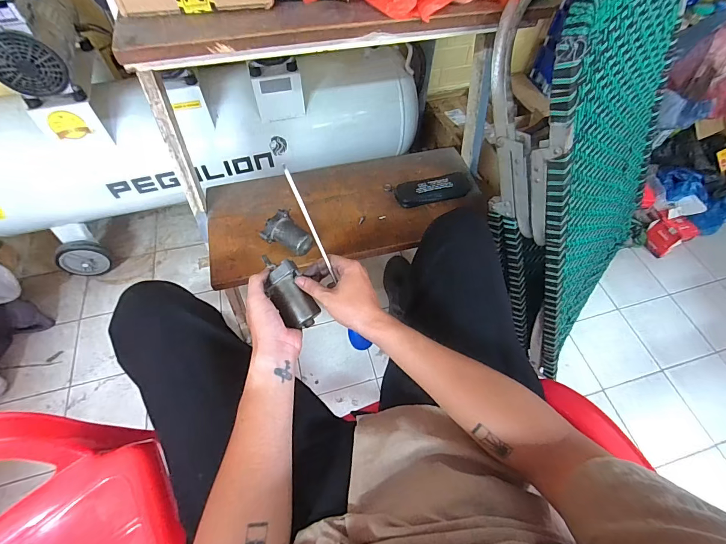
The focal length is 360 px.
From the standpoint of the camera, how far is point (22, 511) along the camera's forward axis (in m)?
0.516

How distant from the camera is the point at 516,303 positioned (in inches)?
32.51

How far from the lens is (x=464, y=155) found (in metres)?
0.870

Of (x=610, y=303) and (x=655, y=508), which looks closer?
(x=655, y=508)

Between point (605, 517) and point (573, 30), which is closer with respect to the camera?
point (605, 517)

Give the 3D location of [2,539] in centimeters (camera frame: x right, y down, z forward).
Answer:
(-48.6, 36.0, 50.6)

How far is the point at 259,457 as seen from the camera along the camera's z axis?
0.390 m

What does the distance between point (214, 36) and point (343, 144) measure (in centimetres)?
59.4

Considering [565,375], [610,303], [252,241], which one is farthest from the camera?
[610,303]

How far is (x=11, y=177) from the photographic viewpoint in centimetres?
86.6

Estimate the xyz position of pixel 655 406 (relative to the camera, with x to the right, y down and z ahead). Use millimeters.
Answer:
(787, 360, 962)

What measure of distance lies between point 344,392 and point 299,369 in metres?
0.144

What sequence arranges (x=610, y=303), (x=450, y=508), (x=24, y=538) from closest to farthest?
(x=450, y=508), (x=24, y=538), (x=610, y=303)

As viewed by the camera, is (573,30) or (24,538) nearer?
(573,30)

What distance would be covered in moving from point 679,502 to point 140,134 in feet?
3.665

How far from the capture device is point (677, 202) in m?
1.258

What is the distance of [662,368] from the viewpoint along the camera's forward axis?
1.003m

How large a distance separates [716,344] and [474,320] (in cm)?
101.3

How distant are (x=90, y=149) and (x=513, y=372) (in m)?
1.015

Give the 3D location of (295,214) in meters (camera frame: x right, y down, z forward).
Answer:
(-0.145, -0.125, 0.775)

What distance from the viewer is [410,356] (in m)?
0.442

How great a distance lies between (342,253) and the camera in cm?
74.8

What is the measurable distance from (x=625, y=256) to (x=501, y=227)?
747 mm
